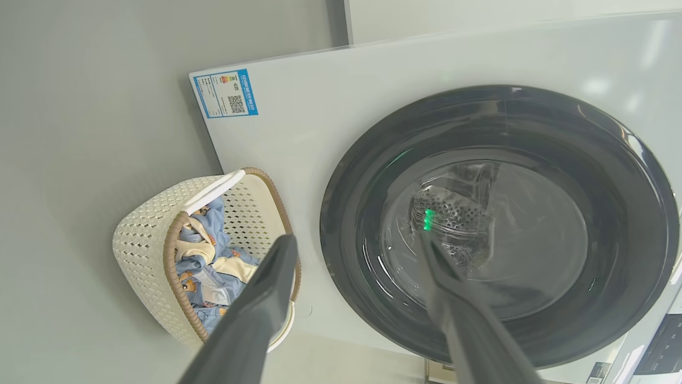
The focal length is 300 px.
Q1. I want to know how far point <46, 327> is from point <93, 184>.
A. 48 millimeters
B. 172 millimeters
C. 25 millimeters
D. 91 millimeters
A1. B.

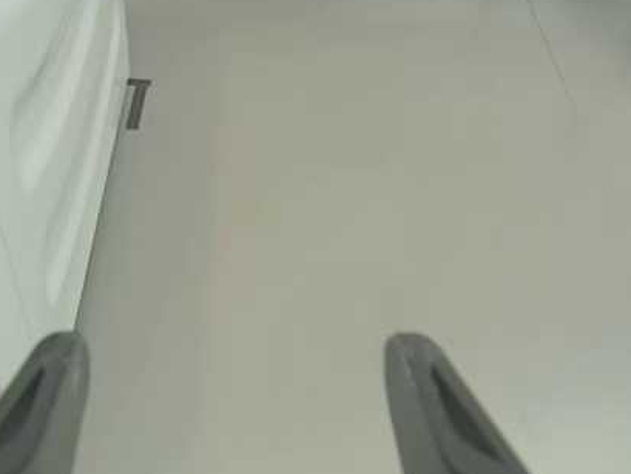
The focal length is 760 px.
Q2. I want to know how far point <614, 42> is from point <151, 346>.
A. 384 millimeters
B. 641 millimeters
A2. B.

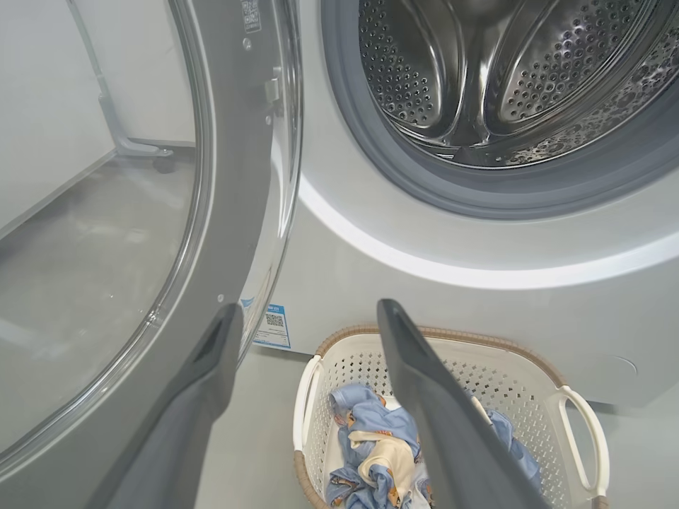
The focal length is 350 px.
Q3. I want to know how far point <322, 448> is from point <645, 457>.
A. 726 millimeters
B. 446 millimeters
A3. B.

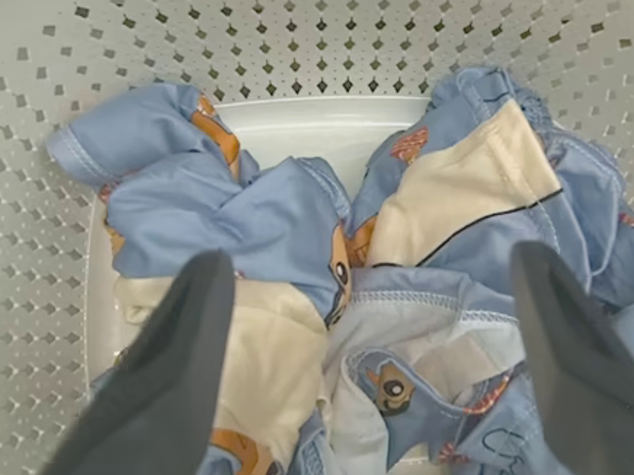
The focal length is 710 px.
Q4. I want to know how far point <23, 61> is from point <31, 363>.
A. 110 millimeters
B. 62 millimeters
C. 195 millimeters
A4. A.

